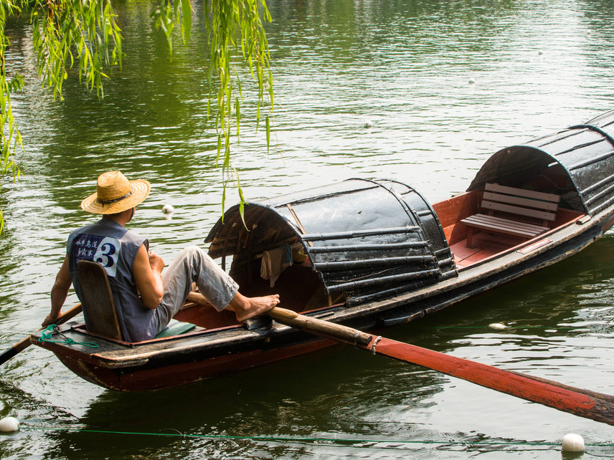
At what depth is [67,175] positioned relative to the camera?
12678 mm

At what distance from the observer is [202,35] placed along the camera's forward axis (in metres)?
29.2

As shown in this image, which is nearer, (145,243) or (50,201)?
(145,243)

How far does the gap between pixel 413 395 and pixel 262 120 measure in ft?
30.8

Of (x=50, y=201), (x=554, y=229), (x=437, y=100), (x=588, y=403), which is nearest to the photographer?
(x=588, y=403)

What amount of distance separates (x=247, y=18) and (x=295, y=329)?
2799 millimetres

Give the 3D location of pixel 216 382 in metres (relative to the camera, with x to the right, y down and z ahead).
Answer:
(-0.86, 1.45, 6.42)

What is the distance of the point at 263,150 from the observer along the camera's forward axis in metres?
14.1

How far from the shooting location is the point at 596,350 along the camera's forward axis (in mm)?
6912

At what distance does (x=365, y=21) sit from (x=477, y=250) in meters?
23.8

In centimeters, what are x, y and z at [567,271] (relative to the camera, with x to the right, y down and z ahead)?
(343, 54, 879)

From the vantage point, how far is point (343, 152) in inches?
535

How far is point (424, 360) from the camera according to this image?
5.29 meters

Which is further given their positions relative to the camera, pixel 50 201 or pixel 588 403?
pixel 50 201

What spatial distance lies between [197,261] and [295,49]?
805 inches

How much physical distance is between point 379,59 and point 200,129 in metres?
9.54

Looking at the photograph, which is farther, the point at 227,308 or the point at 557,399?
the point at 227,308

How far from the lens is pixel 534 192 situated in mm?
9240

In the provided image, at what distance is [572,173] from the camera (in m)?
8.58

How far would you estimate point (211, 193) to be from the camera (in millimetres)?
11534

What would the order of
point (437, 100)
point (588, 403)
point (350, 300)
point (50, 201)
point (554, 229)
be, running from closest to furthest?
point (588, 403) < point (350, 300) < point (554, 229) < point (50, 201) < point (437, 100)

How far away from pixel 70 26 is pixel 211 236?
2630mm

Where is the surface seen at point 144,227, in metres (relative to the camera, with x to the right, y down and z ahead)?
(-2.41, -0.04, 10.07)
